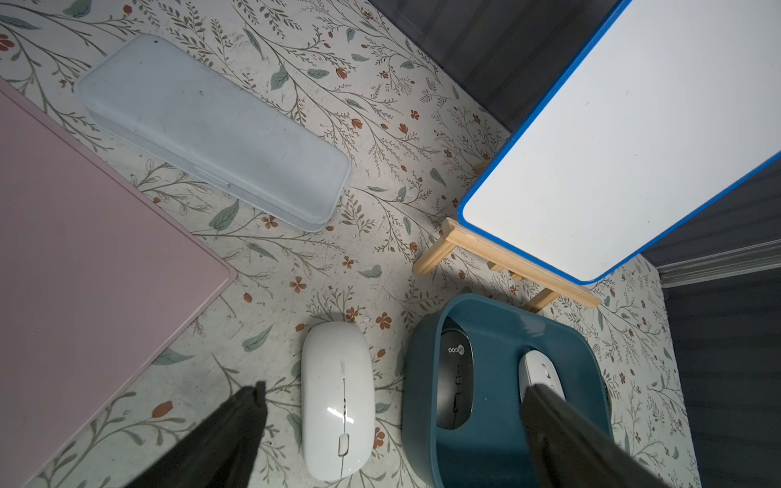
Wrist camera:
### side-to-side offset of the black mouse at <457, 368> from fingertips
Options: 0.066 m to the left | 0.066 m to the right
0.066 m to the right

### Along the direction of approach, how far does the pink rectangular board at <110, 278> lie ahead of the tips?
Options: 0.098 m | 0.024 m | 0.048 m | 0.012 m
0.098 m

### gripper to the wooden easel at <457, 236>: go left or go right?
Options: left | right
right

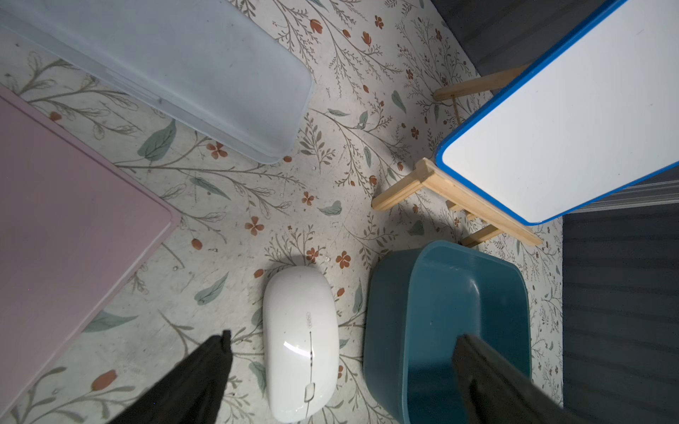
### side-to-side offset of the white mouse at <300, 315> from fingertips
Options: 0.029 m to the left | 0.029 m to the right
0.029 m to the left

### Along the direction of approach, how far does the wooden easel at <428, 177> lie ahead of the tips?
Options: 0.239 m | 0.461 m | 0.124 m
0.124 m

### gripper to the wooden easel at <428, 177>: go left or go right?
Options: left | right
right

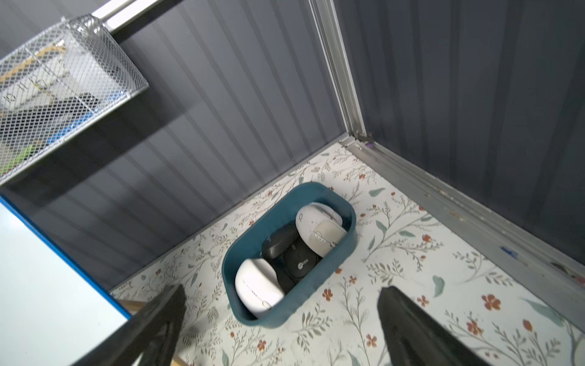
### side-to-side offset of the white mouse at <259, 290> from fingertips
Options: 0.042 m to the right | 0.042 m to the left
0.042 m to the left

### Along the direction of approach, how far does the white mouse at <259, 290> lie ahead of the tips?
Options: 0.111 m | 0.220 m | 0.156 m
0.156 m

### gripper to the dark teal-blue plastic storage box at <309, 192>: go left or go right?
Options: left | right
right

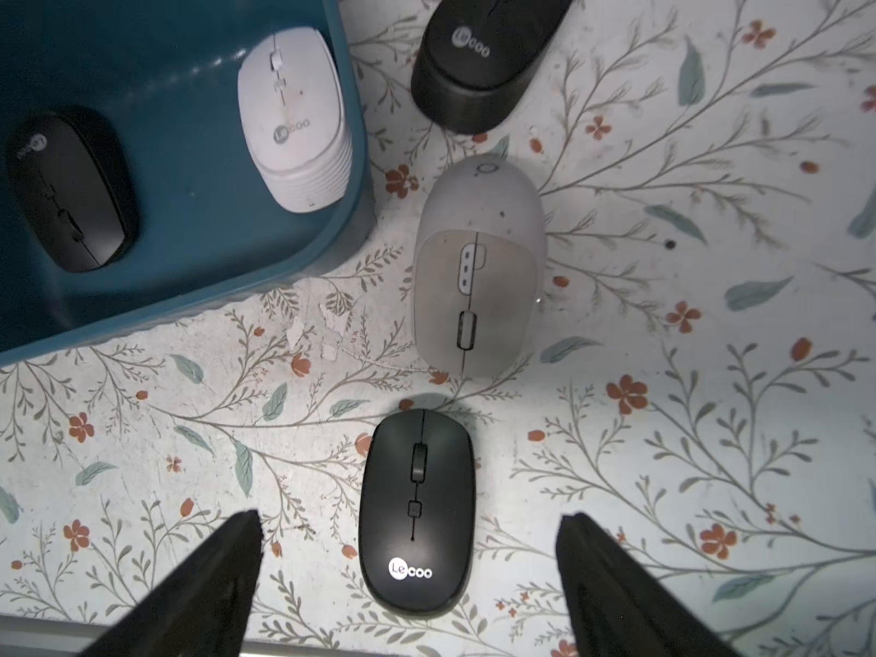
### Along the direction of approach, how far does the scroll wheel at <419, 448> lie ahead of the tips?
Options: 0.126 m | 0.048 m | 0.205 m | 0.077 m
0.077 m

